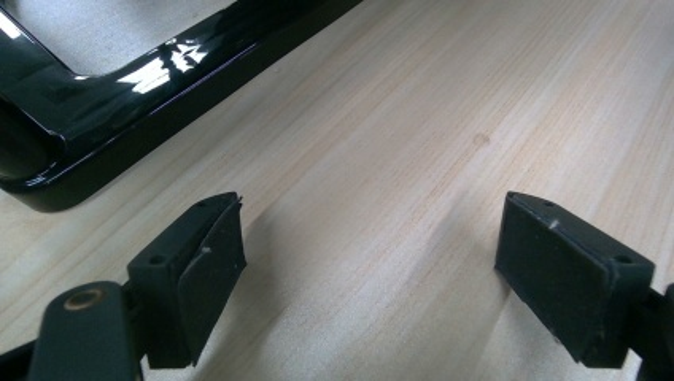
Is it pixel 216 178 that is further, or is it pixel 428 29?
pixel 428 29

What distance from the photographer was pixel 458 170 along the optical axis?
0.120 meters

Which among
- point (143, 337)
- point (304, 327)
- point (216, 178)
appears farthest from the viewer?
point (216, 178)

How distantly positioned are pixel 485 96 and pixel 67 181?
0.490 ft

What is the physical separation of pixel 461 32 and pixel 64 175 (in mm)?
163

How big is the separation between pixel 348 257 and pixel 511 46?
0.397 feet

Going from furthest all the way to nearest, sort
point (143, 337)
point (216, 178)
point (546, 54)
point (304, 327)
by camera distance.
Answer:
point (546, 54), point (216, 178), point (304, 327), point (143, 337)

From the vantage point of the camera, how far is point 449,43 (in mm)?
152

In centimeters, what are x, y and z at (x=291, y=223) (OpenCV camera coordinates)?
(-1.5, 1.0, 11.0)

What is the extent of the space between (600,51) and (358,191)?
0.130 meters

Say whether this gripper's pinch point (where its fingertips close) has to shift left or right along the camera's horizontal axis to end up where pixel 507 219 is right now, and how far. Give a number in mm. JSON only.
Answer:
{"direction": "right", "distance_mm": 31}

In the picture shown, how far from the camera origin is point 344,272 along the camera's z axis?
10.2 centimetres

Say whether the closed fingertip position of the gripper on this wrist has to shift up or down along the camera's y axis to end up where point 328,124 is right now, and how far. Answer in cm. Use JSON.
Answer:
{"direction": "up", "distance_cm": 3.2}

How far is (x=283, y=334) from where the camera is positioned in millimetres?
94

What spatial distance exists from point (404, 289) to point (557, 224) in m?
0.046

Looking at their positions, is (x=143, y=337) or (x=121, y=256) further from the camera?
(x=121, y=256)

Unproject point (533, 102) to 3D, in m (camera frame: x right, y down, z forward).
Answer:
(0.077, -0.035, 0.136)

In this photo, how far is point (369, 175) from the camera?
0.389 feet

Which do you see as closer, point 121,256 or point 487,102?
point 121,256

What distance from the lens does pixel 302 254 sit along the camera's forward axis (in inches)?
4.13

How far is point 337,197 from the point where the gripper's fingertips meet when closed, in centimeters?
1.1

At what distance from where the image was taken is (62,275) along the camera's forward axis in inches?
3.97

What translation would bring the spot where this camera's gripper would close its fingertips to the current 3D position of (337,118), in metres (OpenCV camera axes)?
(-0.009, -0.035, 0.017)

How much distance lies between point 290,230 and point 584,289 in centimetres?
7.6

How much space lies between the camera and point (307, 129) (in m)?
0.128

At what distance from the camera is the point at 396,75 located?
142mm

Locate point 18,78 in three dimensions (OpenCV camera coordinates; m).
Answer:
(-0.111, -0.039, 0.119)
